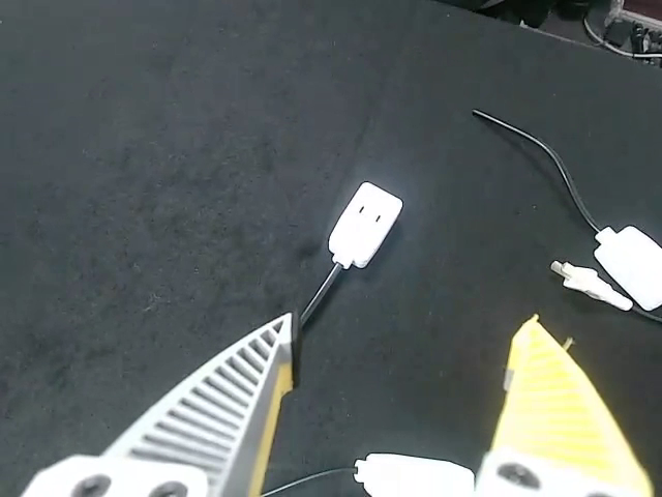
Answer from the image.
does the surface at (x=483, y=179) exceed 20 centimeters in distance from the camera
Yes

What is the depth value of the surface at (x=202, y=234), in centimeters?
30.1 centimeters

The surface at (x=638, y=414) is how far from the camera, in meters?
0.276 meters

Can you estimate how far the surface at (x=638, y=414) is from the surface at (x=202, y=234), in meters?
0.285 meters

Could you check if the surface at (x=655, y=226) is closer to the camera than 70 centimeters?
Yes

